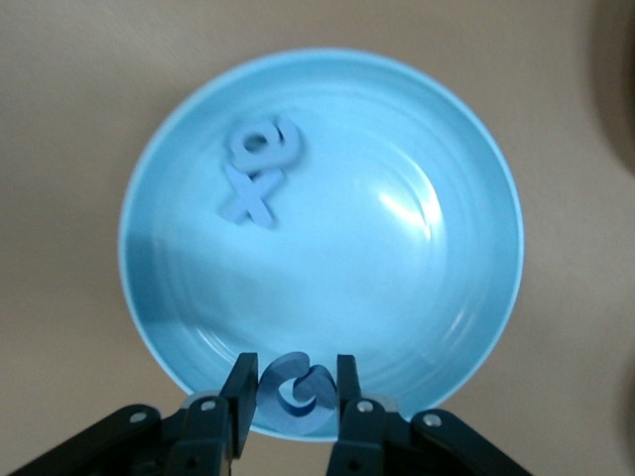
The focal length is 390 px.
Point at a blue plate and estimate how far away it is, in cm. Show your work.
Pixel: (476, 328)
Edges: (123, 207), (523, 249)
Apparent size = sqrt((523 - 123)^2 + (249 - 207)^2) = 402 px
Actual size ≈ 19.5 cm
Distance = focal length * actual size / apparent size = 390 * 19.5 / 402 = 18.9 cm
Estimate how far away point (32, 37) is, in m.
0.185
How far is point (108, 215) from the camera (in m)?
0.205
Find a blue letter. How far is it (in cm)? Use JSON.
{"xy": [298, 392], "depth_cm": 15.3}
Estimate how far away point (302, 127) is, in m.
0.193
